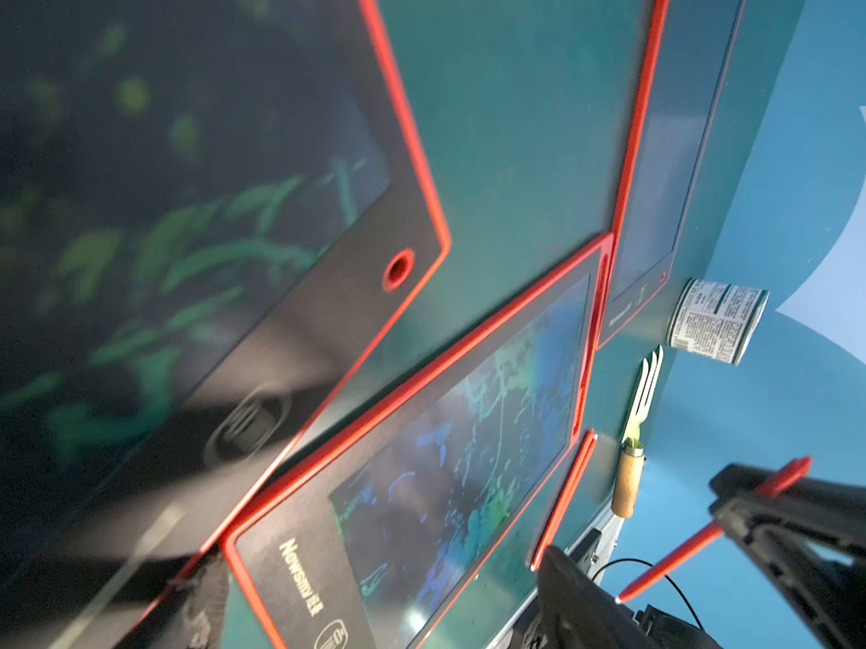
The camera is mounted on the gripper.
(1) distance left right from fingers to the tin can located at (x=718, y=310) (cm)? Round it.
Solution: 32 centimetres right
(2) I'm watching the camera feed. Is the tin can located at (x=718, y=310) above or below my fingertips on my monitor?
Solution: Above
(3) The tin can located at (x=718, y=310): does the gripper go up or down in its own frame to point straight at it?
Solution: Down
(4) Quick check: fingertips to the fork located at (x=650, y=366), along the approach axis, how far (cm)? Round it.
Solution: 26 centimetres
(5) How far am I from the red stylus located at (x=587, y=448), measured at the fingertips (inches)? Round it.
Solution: 11 inches
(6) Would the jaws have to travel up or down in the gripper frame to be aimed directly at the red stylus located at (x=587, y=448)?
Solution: Down
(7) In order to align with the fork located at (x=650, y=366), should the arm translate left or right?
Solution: Right
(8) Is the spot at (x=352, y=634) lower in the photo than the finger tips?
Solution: Yes
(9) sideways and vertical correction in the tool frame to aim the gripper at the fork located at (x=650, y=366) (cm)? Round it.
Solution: 27 centimetres right / 11 centimetres down
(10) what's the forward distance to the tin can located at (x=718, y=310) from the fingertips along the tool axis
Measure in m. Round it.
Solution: 0.27 metres
